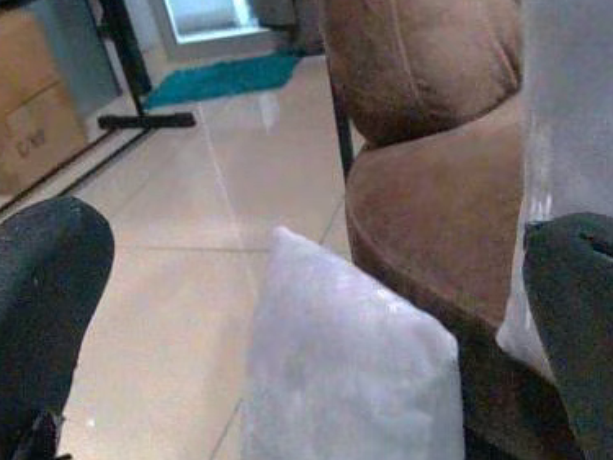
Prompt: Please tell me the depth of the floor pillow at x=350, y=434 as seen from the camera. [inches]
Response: 19.4 in

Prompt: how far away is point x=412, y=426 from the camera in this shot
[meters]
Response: 0.469 m

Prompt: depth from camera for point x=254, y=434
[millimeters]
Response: 575 mm

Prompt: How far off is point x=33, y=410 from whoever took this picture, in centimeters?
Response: 7.2 cm

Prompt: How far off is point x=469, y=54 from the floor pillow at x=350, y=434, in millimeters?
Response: 399 mm

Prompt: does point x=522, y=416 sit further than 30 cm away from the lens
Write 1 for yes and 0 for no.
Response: 1

